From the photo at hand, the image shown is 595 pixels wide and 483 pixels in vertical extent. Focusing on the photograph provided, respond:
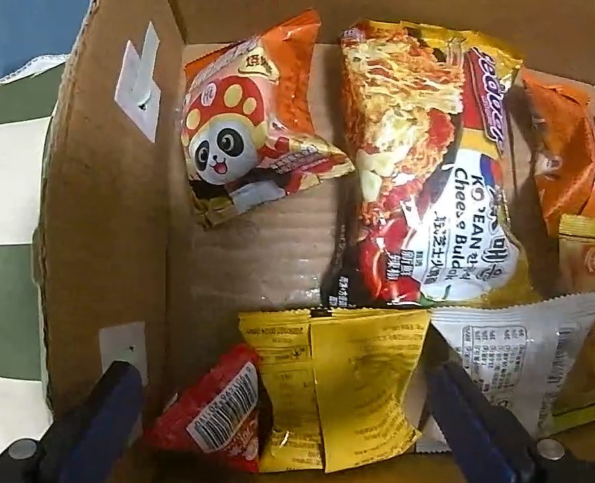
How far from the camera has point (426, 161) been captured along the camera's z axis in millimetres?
168

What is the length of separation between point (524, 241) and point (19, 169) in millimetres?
279

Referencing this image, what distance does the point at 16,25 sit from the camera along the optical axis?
22.52 inches

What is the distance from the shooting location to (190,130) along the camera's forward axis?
0.168 m

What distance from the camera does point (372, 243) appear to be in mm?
170

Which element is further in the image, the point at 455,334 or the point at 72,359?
the point at 455,334

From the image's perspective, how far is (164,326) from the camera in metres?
0.182

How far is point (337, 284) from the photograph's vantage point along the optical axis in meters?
0.185

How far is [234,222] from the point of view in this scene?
0.194 meters

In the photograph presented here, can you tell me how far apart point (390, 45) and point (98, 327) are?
7.02 inches

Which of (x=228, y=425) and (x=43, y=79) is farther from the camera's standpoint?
(x=43, y=79)

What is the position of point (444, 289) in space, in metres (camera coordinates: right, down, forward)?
(0.067, 0.022, 0.177)

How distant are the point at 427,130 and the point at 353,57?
0.050 m

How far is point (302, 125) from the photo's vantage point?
16.2 cm

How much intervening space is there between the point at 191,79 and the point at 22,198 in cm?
10.8

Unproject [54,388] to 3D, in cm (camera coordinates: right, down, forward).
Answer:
(-6.5, 3.9, 9.0)

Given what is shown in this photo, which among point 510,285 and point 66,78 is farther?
point 510,285

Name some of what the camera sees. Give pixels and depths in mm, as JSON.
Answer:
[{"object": "yellow packet", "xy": [341, 385], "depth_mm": 157}, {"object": "cardboard box", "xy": [123, 213], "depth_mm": 142}, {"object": "panda bag", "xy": [248, 127], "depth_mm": 150}, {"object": "small red packet", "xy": [215, 411], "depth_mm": 136}]
